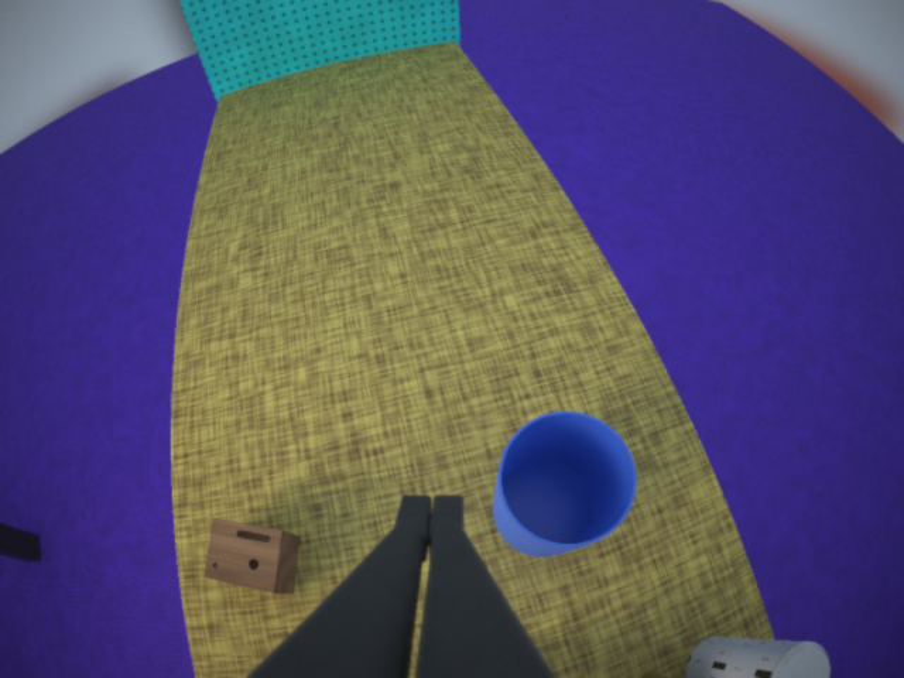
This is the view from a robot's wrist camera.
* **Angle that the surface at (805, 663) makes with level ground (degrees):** 0
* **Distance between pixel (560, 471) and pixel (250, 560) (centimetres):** 26.8
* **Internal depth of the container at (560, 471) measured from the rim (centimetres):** 10.5
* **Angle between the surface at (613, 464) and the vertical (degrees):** 1
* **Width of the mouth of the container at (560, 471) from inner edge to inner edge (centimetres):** 8.6
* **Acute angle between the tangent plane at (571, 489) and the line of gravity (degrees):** 90
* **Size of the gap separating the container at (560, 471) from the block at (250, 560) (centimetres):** 16.7
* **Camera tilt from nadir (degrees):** 31
